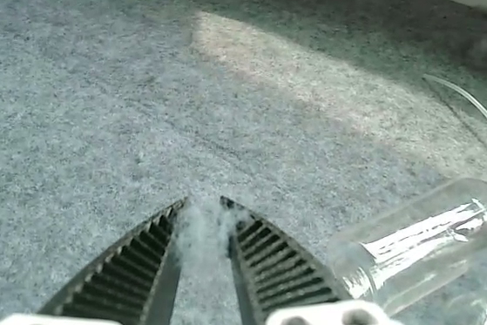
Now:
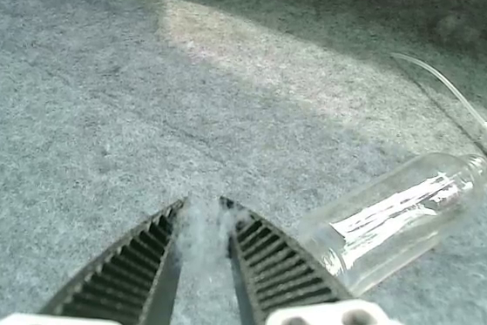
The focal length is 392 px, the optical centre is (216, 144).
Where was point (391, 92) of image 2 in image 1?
[422, 114]
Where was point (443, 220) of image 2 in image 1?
[475, 247]
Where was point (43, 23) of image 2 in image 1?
[82, 32]
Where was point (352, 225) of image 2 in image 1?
[385, 247]
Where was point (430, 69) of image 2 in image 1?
[463, 92]
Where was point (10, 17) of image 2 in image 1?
[52, 26]
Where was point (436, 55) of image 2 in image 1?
[469, 78]
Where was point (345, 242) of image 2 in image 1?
[374, 263]
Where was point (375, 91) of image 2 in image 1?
[405, 112]
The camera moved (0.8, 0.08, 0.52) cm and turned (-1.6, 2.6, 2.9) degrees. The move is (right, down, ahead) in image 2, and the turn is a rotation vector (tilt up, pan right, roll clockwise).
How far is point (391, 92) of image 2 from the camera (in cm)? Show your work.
Match in image 1: (422, 114)
Lens distortion: small
Corrected for the turn = (422, 114) rotated by (1.6, -2.6, -2.9) degrees = (398, 94)
Parallax in x = 398 − 391 = 7 px, too small to triangulate
Depth ≈ 28.7 cm
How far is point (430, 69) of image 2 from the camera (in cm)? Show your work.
Match in image 1: (463, 92)
Lens distortion: small
Corrected for the turn = (463, 92) rotated by (1.6, -2.6, -2.9) degrees = (437, 71)
Parallax in x = 437 − 430 = 7 px, too small to triangulate
Depth ≈ 28.1 cm
